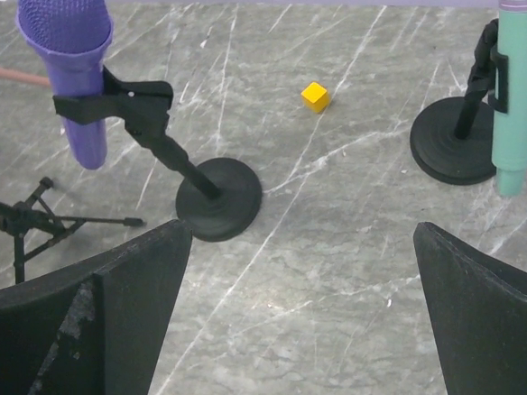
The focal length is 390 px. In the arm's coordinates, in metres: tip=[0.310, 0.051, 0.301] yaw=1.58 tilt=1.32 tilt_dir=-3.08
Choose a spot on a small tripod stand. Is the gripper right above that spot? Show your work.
Small tripod stand: pixel (22, 219)
Where the gripper would land: (362, 314)
Gap right in the picture ≈ -0.368 m
Gap up in the picture ≈ 0.095 m
Picture right, in the arm's axes = (cos(yaw), sin(yaw)) = (cos(1.58), sin(1.58)) = (-0.009, 1.000)
Picture up, in the arm's axes = (-sin(yaw), cos(yaw)) = (-1.000, -0.009)
Move = gap right × picture right + gap up × picture up = -0.368 × (-0.009, 1.000) + 0.095 × (-1.000, -0.009) = (-0.092, -0.369) m
Target = tip + move = (0.310, 0.051) + (-0.092, -0.369) = (0.218, -0.318) m
Length of the move = √((-0.092)² + (-0.369)²) = 0.380 m
Lined up (within 0.02 m)? 0.380 ≥ 0.02, so no
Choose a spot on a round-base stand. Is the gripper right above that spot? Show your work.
Round-base stand: pixel (452, 160)
Where the gripper would land: (362, 314)
Gap right in the picture ≈ 0.112 m
Gap up in the picture ≈ 0.164 m
Picture right, in the arm's axes = (cos(yaw), sin(yaw)) = (cos(1.58), sin(1.58)) = (-0.009, 1.000)
Picture up, in the arm's axes = (-sin(yaw), cos(yaw)) = (-1.000, -0.009)
Move = gap right × picture right + gap up × picture up = 0.112 × (-0.009, 1.000) + 0.164 × (-1.000, -0.009) = (-0.165, 0.111) m
Target = tip + move = (0.310, 0.051) + (-0.165, 0.111) = (0.145, 0.162) m
Length of the move = √((-0.165)² + 0.111²) = 0.199 m
Lined up (within 0.02 m)? 0.199 ≥ 0.02, so no
